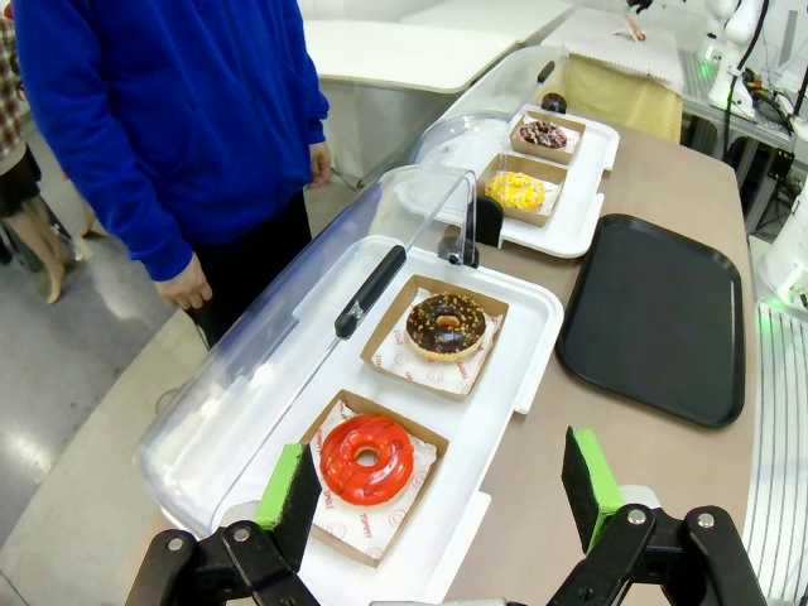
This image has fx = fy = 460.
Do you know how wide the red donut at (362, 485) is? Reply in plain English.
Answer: The width of the red donut at (362, 485) is 8.8 cm.
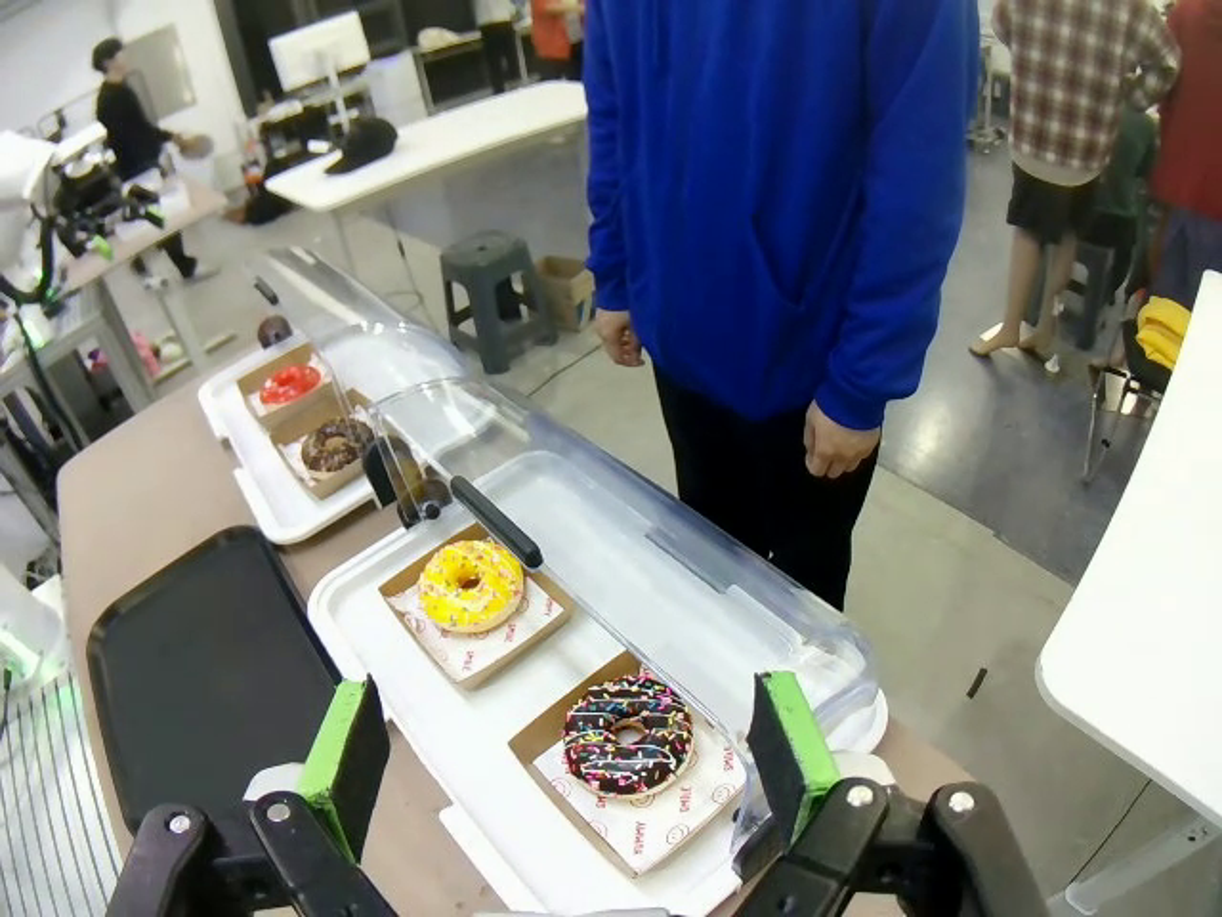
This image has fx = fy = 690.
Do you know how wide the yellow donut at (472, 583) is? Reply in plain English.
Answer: The width of the yellow donut at (472, 583) is 9.5 cm.
